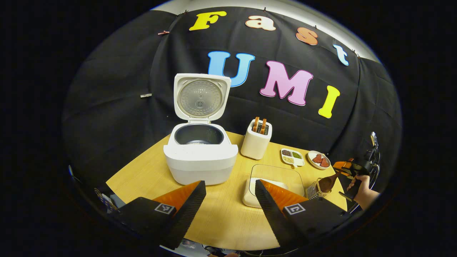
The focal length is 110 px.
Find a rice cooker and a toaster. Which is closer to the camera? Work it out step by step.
Rice cooker: at (201, 157), depth ~ 29.2 cm
Toaster: at (256, 142), depth ~ 52.8 cm
Compare the depths: 29.2 < 52.8
Closer to the camera: rice cooker
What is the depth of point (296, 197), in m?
0.08
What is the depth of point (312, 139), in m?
0.77
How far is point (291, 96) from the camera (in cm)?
66.9
